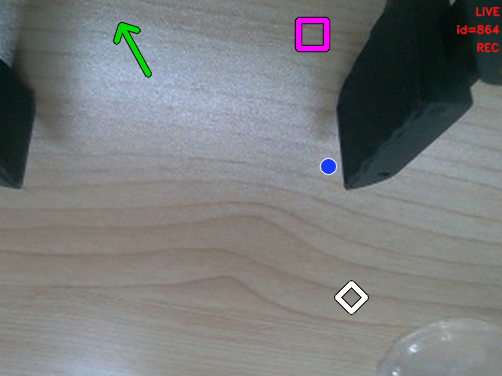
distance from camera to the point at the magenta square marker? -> 9.6 centimetres
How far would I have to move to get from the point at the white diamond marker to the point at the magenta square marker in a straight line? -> 8.8 centimetres
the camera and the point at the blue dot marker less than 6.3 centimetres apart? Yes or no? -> no
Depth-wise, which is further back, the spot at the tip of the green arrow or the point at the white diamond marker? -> the point at the white diamond marker
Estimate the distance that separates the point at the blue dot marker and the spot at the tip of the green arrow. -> 6.6 centimetres
